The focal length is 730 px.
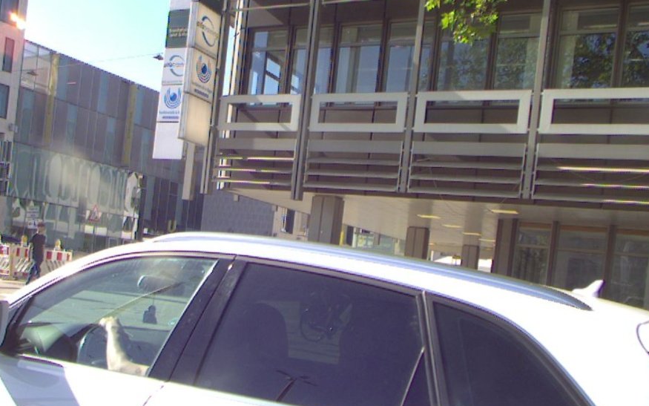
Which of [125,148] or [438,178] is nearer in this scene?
[438,178]

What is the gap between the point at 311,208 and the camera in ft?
72.6

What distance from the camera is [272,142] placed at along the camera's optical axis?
17298 millimetres

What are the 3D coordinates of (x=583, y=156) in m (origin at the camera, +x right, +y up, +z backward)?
(4.81, 0.78, -14.50)

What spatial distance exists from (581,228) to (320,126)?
270 inches

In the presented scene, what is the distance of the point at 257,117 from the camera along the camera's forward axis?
18813 mm

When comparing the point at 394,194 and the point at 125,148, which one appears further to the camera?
the point at 125,148

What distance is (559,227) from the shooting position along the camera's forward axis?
60.9ft

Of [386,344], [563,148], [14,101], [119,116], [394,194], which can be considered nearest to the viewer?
[386,344]

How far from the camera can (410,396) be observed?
3.16m

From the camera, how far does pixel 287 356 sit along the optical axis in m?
2.42

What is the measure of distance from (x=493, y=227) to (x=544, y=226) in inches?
123

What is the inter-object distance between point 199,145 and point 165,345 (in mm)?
14840

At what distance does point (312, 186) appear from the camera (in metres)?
16.6

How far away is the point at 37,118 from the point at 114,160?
991 centimetres

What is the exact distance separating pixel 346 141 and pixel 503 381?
15158mm

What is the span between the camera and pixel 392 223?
2486cm

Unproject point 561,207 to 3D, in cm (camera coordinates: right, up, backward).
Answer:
(480, -12, -1566)

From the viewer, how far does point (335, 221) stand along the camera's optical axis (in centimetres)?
1817

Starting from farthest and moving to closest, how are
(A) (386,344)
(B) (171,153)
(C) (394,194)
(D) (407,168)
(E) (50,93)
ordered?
(E) (50,93) > (B) (171,153) > (C) (394,194) > (D) (407,168) > (A) (386,344)

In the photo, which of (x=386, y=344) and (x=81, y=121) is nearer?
(x=386, y=344)

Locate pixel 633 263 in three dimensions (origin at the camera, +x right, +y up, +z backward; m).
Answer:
(7.11, -1.38, -17.83)

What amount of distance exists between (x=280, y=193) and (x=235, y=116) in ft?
7.40
